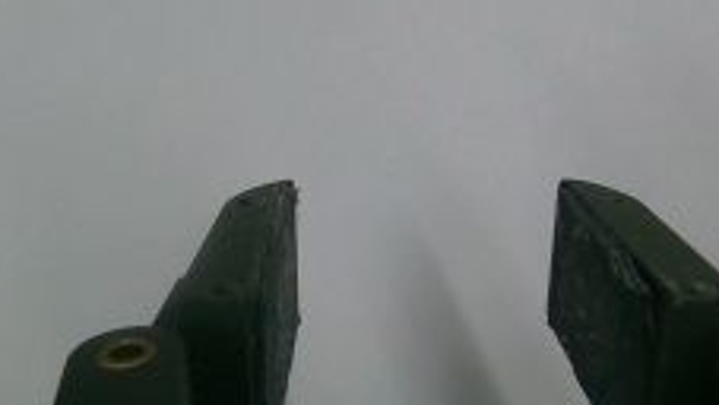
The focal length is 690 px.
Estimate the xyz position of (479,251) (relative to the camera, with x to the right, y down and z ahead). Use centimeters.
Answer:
(2.7, 1.1, 15.7)

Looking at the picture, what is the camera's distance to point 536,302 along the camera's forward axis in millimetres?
150

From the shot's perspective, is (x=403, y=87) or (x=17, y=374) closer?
(x=17, y=374)

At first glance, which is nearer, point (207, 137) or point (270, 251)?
point (270, 251)

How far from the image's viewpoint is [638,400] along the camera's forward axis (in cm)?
7.7

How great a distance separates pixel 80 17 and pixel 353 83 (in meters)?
0.09

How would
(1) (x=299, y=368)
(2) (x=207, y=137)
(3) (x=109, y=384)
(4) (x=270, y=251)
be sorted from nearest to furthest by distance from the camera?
1. (3) (x=109, y=384)
2. (4) (x=270, y=251)
3. (1) (x=299, y=368)
4. (2) (x=207, y=137)

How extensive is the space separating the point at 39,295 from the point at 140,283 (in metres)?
0.03

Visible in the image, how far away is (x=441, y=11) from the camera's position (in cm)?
19.0

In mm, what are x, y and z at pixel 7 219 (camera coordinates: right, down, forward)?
(-89, 4, 176)

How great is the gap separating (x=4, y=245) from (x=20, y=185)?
1.7 cm

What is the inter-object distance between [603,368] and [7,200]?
6.06 inches

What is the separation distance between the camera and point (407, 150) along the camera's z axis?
0.561 feet

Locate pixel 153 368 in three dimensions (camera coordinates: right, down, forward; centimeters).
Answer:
(-2.0, 1.6, 6.6)

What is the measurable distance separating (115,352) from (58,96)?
0.14m

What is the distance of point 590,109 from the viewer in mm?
171

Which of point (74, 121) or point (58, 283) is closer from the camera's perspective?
point (58, 283)

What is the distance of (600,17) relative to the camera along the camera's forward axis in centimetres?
18.3

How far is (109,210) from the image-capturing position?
174mm

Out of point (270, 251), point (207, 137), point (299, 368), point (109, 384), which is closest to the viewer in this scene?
point (109, 384)

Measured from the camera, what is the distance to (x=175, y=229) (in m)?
0.17

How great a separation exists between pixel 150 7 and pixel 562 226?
150mm

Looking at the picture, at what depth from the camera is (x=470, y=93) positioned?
0.579 feet
